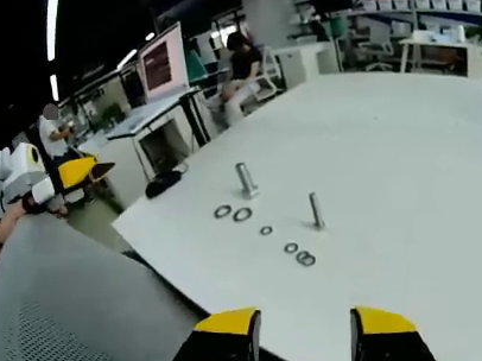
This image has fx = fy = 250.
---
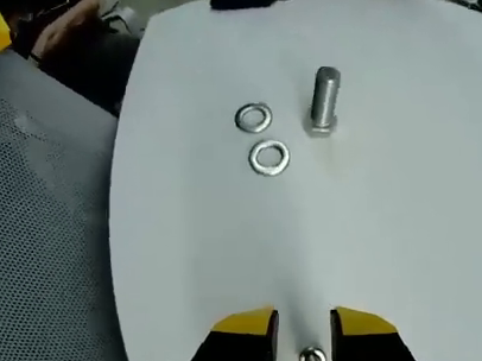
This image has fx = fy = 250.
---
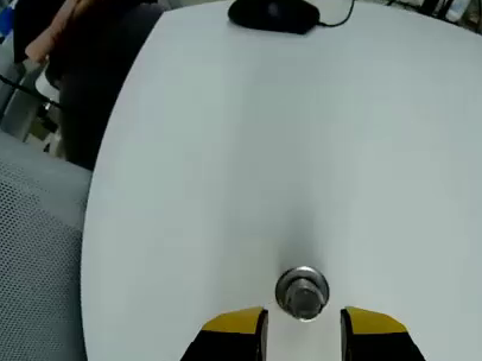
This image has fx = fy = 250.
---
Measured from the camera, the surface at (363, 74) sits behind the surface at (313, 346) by 6.5 cm.
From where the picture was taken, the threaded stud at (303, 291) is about 10.9 cm away.
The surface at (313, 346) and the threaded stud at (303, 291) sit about 8.7 cm from each other.
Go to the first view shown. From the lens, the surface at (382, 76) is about 91.8 cm away.
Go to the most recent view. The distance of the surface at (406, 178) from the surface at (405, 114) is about 6.8 cm.
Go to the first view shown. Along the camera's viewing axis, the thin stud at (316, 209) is 33.0 cm out.
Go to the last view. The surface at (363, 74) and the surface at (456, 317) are 25.4 cm apart.
